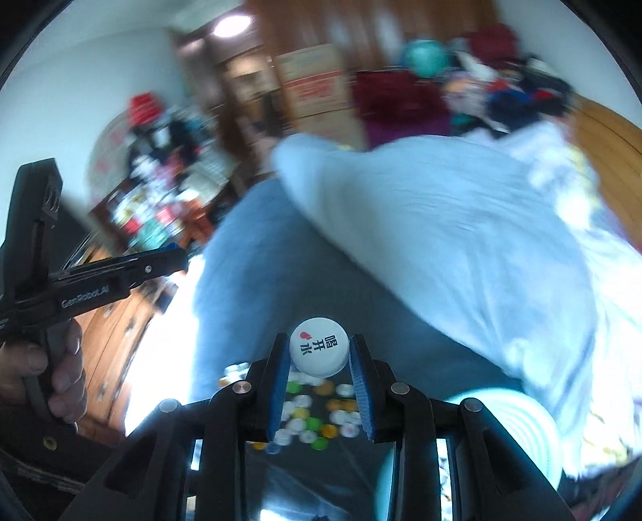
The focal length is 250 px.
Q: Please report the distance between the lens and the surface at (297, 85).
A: About 125.1 centimetres.
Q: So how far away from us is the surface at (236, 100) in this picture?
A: It's 217.0 centimetres away.
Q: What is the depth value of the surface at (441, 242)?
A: 64.8 centimetres.
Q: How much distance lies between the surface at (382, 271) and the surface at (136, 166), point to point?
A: Straight line: 173.3 centimetres.
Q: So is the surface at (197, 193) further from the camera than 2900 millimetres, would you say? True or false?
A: false
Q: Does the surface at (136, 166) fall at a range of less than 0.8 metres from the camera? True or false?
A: false
